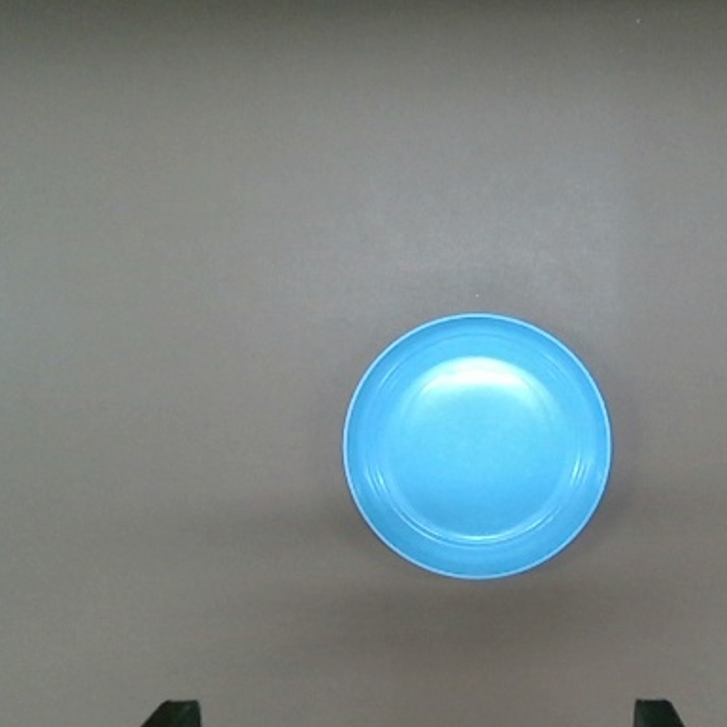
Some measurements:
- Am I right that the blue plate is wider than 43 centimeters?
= no
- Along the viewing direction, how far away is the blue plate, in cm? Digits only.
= 55.9
